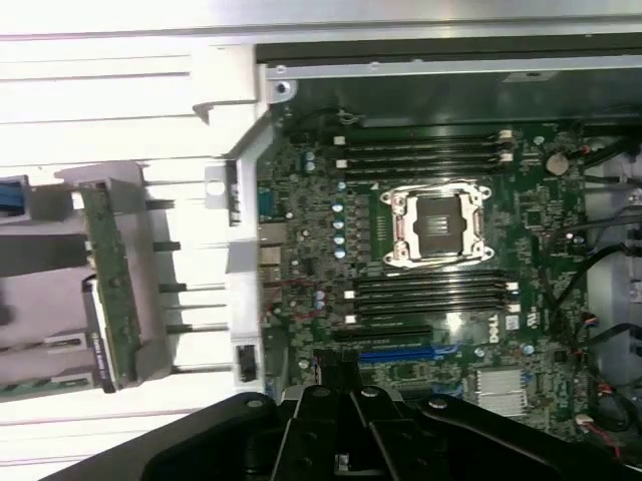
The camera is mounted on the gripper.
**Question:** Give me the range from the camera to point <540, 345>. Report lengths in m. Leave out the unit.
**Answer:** 0.371

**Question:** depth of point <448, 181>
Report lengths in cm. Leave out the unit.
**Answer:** 36.0

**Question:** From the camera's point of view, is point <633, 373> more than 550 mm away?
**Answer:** No.

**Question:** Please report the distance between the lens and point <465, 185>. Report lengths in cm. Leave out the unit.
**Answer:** 36.1

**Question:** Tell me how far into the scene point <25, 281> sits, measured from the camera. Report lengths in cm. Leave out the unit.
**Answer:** 36.1

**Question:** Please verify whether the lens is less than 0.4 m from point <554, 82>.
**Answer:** Yes.

